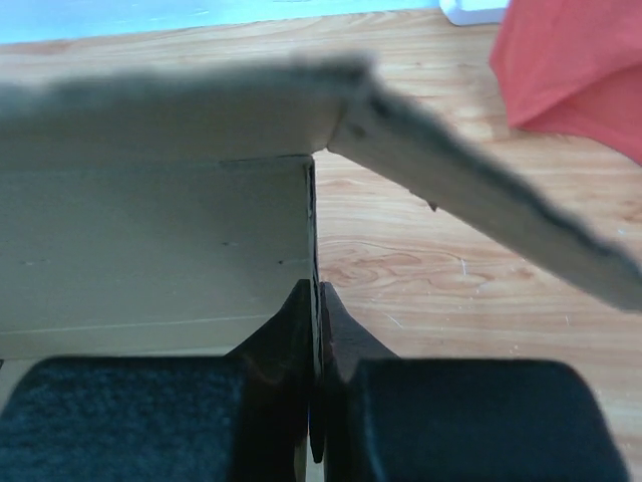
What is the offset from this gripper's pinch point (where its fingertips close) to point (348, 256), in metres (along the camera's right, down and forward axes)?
(0.032, -0.004, 0.184)

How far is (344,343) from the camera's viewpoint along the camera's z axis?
87 millimetres

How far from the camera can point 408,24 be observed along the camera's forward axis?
450mm

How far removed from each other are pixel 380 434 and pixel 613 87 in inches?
14.07

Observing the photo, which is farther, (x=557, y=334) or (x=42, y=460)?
(x=557, y=334)

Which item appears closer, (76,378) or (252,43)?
(76,378)

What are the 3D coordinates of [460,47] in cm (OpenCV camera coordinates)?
(15.5, -20.7, 42.1)

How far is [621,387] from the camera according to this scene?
259mm

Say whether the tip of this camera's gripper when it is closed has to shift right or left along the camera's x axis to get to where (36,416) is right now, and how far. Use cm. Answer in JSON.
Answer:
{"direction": "left", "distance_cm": 1.6}

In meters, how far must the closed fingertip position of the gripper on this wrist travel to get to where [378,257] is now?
0.188

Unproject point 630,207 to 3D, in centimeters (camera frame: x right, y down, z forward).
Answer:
(25.4, -2.5, 31.3)

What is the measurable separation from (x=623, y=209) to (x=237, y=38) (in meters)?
0.452

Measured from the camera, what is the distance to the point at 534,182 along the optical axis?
33.7 cm

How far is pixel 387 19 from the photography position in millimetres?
459

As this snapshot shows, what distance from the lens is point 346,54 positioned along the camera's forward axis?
444 mm

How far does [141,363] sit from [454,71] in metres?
0.446

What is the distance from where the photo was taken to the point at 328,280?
32.6 cm

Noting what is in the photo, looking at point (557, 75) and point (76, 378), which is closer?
point (76, 378)

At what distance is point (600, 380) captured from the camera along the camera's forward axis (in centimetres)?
26.3

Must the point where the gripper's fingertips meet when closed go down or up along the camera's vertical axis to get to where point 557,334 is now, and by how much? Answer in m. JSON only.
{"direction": "down", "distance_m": 0.050}

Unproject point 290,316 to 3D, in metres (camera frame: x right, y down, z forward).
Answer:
(-0.008, 0.021, 0.107)

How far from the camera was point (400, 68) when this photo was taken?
421mm

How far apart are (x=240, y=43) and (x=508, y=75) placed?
320mm

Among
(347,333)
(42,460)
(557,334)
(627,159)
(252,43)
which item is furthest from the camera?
(252,43)

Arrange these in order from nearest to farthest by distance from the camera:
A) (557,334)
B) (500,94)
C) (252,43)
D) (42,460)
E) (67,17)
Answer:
(42,460) → (557,334) → (500,94) → (252,43) → (67,17)

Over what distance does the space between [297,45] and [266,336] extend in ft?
1.475

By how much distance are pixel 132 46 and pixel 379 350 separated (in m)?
0.575
